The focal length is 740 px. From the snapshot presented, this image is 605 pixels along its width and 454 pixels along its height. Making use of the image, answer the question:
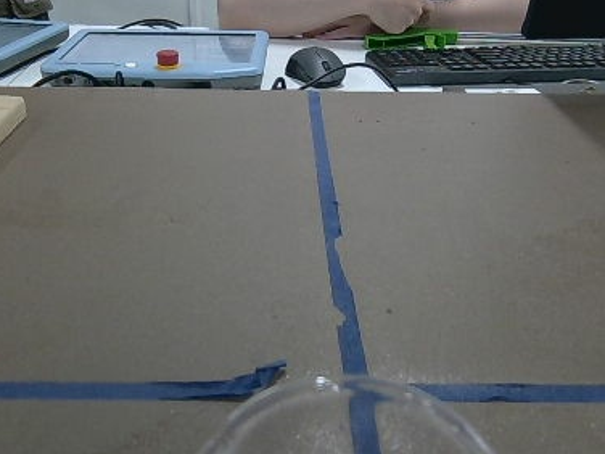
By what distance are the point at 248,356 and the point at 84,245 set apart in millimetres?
132

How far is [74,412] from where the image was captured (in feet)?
0.966

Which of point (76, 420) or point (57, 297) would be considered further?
point (57, 297)

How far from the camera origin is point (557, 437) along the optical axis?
11.59 inches

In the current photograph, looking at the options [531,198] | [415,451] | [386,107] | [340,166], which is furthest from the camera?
[386,107]

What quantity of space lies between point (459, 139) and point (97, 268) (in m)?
0.303

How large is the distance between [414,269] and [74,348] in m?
0.176

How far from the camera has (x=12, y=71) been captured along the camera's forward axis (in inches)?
40.00

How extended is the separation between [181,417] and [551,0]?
0.563 meters

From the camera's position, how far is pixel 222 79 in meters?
0.948

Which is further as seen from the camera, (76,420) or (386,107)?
(386,107)

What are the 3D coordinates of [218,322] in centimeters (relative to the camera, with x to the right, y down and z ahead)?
(-4.0, 4.5, 35.1)

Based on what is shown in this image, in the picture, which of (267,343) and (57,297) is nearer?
(267,343)

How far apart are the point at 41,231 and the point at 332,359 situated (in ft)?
0.632

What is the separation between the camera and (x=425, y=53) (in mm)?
1110

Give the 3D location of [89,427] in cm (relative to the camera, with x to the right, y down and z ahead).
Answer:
(-8.2, 7.6, 28.8)

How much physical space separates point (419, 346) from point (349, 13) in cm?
94.9

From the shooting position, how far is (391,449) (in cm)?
28.4

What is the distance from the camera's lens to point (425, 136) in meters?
0.573

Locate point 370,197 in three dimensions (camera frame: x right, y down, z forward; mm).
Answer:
(43, -19, 475)

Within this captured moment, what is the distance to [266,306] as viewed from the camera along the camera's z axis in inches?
14.28

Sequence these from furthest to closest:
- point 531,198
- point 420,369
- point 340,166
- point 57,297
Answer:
point 340,166 > point 531,198 > point 57,297 > point 420,369

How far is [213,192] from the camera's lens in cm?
47.2
